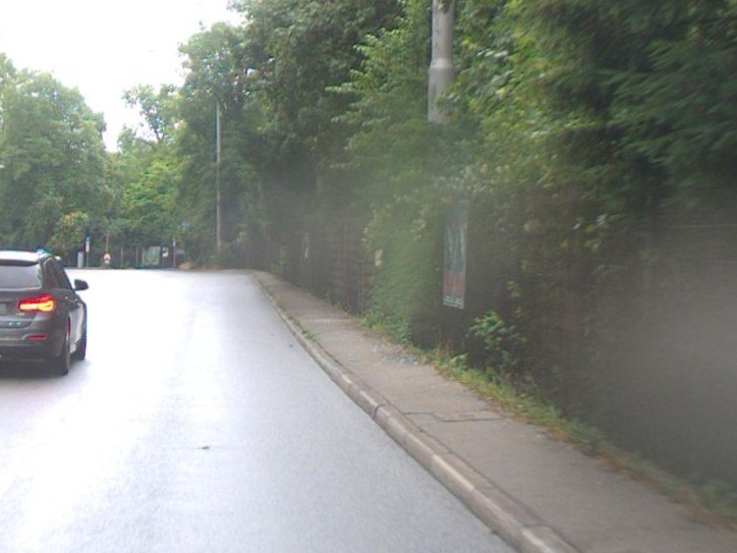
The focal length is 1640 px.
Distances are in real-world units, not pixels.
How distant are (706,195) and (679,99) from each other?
56 cm

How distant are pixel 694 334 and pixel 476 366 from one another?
27.9ft

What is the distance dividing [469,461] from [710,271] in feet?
7.29

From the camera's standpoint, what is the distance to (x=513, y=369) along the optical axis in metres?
16.3

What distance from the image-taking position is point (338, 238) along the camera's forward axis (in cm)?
3944

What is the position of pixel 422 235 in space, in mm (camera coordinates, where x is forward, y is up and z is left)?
(21018, 497, -685)

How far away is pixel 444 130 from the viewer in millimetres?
23703

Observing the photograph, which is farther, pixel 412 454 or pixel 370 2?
pixel 370 2

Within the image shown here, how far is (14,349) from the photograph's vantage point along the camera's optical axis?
60.3 ft

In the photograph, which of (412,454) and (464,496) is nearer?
(464,496)

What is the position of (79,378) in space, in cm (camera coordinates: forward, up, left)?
(1861, -111, 330)

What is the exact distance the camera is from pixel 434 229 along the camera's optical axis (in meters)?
21.0

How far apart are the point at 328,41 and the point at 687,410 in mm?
29540

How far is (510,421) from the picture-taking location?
13316 mm

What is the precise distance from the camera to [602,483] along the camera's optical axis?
10.0 metres

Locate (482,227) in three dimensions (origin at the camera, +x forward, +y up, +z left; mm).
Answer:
(18545, 522, -1264)

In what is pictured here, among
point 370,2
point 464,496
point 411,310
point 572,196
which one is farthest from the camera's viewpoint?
point 370,2

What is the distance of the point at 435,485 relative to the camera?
11.1 metres

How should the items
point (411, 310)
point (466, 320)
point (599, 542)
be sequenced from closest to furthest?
point (599, 542) < point (466, 320) < point (411, 310)

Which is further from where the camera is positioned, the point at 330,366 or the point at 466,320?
the point at 330,366

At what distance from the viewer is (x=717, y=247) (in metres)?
9.99

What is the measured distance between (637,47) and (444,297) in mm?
10598

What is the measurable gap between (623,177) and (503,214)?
238 inches
